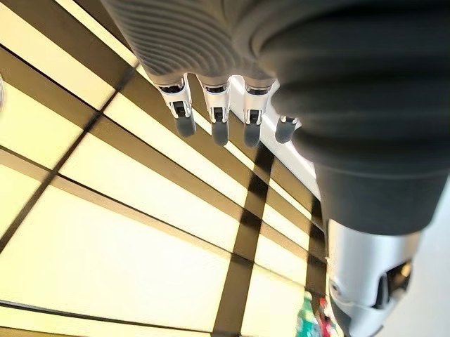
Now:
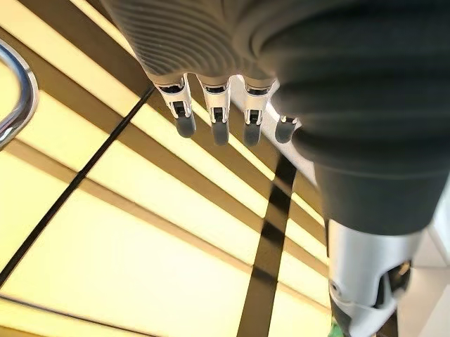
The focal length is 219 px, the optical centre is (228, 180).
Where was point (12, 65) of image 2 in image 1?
out of view
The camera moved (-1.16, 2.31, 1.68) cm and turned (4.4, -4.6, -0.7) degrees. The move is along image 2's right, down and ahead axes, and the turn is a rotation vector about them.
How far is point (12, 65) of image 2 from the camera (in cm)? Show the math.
Same point in image 1: out of view, so can't triangulate
Depth ~ 18.2 cm
